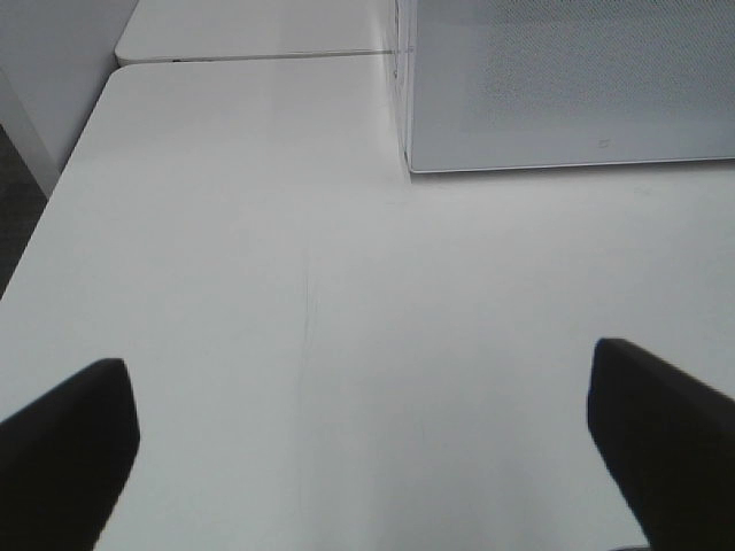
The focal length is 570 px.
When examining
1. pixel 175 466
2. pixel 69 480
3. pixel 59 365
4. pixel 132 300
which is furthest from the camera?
pixel 132 300

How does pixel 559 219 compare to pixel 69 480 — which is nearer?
pixel 69 480

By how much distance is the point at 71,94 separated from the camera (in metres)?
0.63

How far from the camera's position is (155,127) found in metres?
0.63

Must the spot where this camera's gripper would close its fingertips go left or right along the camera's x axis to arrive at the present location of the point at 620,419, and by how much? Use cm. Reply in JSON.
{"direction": "right", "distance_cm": 4.9}

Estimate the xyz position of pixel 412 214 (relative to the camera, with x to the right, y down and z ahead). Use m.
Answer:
(0.044, -0.034, 0.519)

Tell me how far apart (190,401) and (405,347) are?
160 millimetres

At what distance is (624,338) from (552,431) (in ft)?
0.32

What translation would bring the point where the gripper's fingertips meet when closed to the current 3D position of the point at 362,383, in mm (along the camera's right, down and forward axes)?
(-2, 64, 285)

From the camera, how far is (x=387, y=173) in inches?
21.95

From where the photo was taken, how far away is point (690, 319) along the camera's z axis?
429mm

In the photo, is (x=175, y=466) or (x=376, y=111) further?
(x=376, y=111)

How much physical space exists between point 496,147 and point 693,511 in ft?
1.48

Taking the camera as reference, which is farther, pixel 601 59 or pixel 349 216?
pixel 349 216

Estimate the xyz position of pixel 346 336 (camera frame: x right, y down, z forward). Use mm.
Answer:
(-15, 66, 433)

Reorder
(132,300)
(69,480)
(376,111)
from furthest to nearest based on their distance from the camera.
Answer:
(376,111), (132,300), (69,480)

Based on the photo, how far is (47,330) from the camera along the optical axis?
0.45m

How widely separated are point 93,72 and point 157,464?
50.3cm

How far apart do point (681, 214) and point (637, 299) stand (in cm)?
11.1

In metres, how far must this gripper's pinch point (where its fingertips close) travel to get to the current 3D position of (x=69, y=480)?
0.06

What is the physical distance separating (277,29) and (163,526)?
627mm

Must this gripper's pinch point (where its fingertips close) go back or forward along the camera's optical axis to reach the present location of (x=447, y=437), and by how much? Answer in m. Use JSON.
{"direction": "forward", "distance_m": 0.255}

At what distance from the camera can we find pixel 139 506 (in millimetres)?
357

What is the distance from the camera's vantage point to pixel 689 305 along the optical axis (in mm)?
436

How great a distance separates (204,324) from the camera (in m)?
0.45

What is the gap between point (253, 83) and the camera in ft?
2.23

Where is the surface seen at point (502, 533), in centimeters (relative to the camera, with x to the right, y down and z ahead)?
(8.0, 16.6, 33.6)
